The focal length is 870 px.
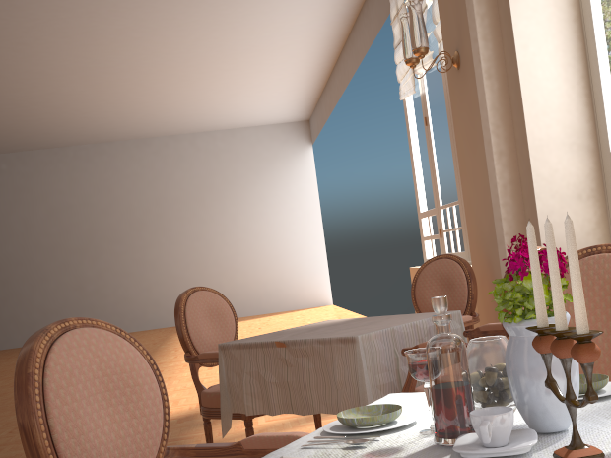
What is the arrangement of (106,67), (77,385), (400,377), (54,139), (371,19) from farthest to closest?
(54,139) → (106,67) → (371,19) → (400,377) → (77,385)

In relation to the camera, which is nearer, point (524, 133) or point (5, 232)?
point (524, 133)

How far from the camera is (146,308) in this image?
18.4 meters

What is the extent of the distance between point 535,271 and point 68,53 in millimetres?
10896

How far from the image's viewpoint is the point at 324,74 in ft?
47.2

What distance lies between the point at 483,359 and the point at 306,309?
1681 centimetres

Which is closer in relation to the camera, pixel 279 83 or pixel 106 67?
pixel 106 67

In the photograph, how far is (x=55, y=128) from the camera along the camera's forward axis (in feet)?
53.4

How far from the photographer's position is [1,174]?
60.1 ft

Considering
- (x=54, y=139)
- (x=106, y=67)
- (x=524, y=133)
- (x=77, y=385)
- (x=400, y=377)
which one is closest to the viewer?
(x=77, y=385)

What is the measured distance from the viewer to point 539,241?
164 inches

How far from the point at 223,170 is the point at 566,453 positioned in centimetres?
1774

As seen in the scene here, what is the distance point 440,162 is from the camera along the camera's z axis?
7.43 metres

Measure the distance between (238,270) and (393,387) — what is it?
1524cm

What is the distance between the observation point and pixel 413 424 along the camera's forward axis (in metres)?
1.51

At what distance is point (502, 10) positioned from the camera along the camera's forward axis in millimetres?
4320

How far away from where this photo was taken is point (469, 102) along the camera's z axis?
14.9 feet

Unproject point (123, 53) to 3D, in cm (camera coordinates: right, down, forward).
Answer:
(-237, -229, 1163)

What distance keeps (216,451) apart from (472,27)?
121 inches

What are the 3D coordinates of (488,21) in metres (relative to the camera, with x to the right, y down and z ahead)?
(0.92, -1.04, 4.38)

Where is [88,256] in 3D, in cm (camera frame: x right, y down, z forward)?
(-450, 58, 1835)

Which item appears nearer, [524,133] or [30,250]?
[524,133]

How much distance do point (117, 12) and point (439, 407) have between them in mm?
9241
